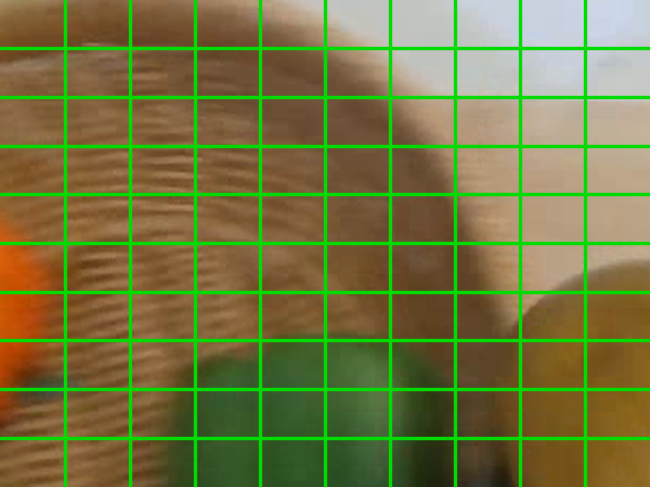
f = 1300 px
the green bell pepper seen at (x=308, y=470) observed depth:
30.5 cm
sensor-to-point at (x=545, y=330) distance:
17.9 cm
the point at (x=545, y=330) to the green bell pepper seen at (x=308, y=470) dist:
13.7 cm
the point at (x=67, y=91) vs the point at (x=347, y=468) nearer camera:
the point at (x=347, y=468)
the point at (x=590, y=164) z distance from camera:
38.2 cm
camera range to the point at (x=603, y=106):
38.8 cm
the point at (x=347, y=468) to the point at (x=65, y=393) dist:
11.9 cm
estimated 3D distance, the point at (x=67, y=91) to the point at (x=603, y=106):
15.9 cm
